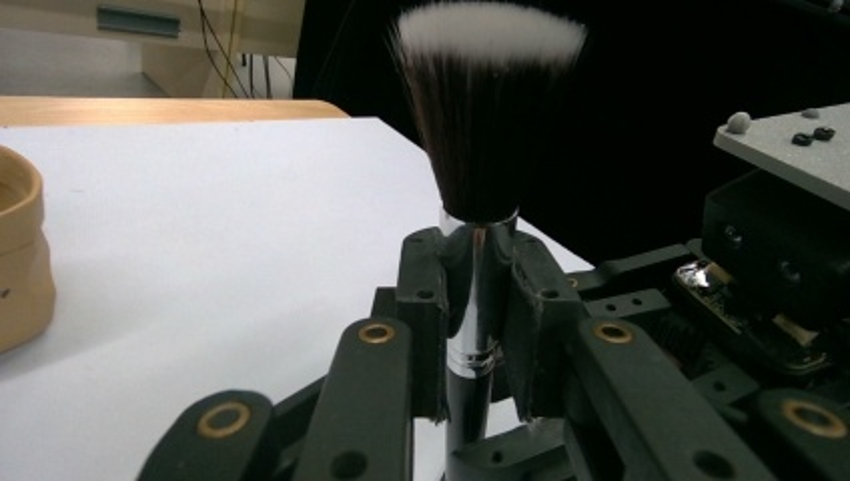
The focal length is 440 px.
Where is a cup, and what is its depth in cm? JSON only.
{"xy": [27, 287], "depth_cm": 18.7}
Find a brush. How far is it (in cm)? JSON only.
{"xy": [486, 55], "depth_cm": 6.7}
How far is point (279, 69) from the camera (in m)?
1.817
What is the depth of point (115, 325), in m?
0.227
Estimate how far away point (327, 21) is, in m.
1.353
